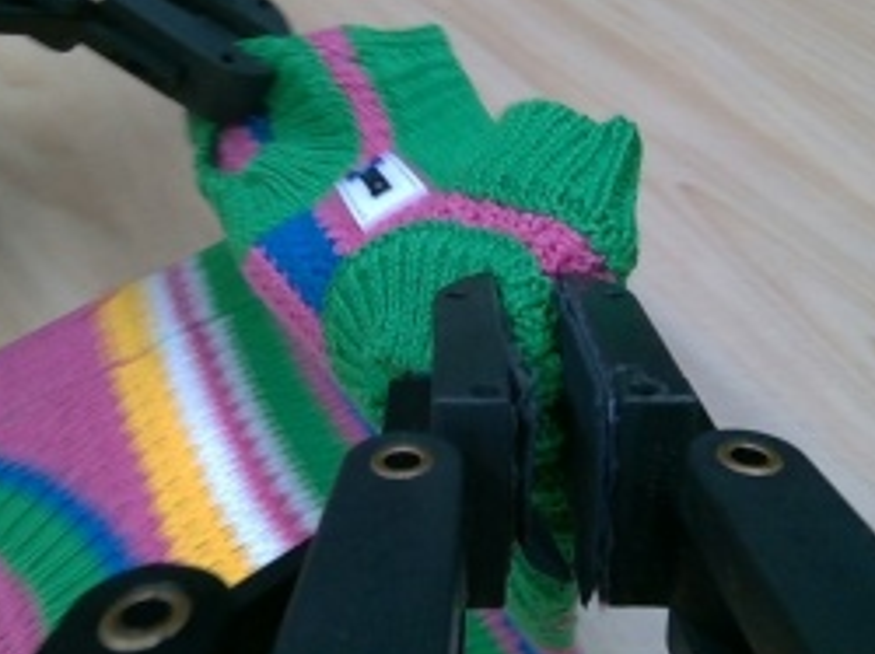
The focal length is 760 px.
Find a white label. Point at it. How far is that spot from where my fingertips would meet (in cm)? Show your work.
Where the fingertips would meet: at (523, 341), depth ~ 11.2 cm
White label: at (379, 187), depth ~ 15.6 cm
Forward = object depth - fingertip depth = 15.6 - 11.2 = 4.4 cm
Right of the fingertips ~ -2.6 cm
Down from the fingertips ~ -2.8 cm
Straight-line distance = sqrt(forward**2 + right**2 + down**2) = sqrt(4.4**2 + (-2.6)**2 + (-2.8)**2) = 5.8 cm
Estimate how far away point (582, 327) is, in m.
0.089
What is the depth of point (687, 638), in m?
0.073
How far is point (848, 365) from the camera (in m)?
0.204
